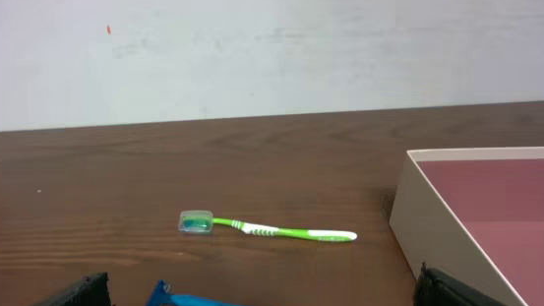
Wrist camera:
forward distance from the gripper tips along the gripper's pointing direction to the toothbrush at [198, 220] (mm) = 219
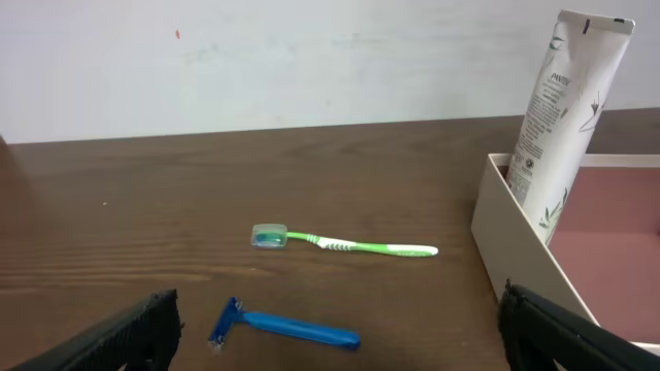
forward distance from the gripper tips along the gripper's pointing direction to the toothbrush (mm) = 220
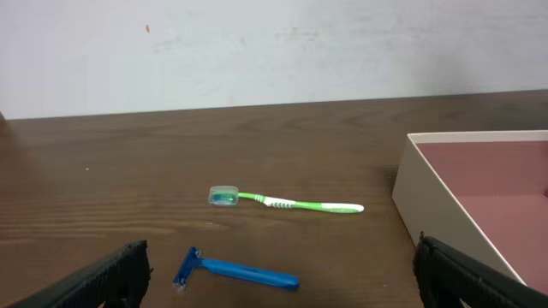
forward distance from the gripper tips along the gripper's pointing direction to the toothbrush at [225, 195] (mm) = 217
